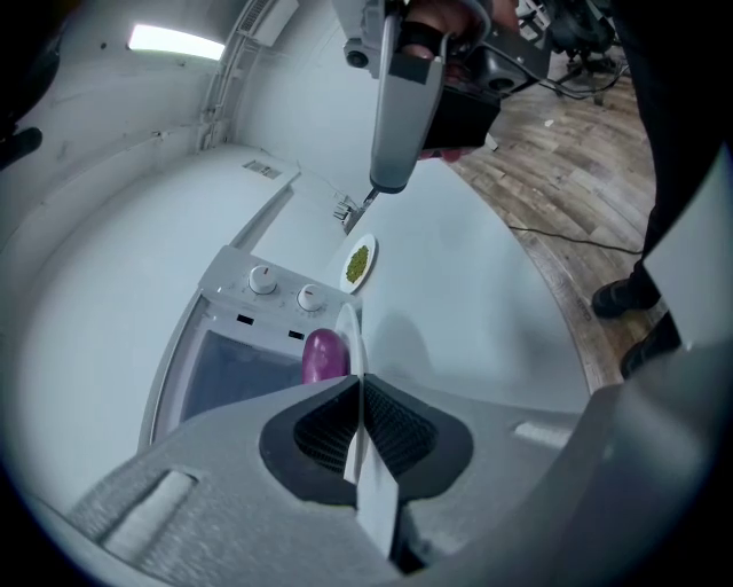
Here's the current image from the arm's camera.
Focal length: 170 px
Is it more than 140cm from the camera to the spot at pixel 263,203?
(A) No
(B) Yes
B

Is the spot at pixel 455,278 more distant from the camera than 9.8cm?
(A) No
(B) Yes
B

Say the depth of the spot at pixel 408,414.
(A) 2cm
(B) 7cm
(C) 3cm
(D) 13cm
B

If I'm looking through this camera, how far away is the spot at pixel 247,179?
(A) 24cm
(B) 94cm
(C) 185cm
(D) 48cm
C

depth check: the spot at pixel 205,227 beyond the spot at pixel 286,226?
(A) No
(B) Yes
A

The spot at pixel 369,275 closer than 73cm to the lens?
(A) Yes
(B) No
A

